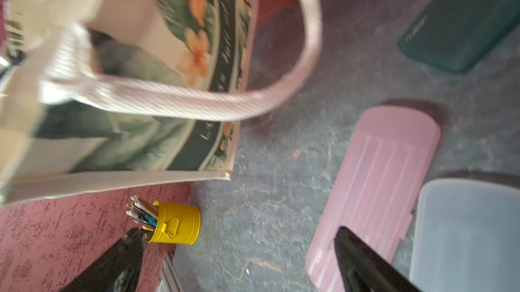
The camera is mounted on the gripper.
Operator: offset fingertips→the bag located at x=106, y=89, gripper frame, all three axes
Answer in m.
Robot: Left: 0.069 metres, up: 0.057 metres and forward: 0.041 metres
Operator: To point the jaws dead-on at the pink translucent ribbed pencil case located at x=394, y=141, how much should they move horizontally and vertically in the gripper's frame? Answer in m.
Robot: Right: 0.176 metres and down: 0.024 metres
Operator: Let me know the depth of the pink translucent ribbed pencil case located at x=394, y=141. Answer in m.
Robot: Roughly 0.223 metres
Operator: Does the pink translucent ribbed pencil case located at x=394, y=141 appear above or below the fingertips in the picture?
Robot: Above
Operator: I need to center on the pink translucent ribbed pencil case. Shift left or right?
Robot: Right
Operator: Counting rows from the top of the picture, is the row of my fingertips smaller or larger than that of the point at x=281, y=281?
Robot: Smaller
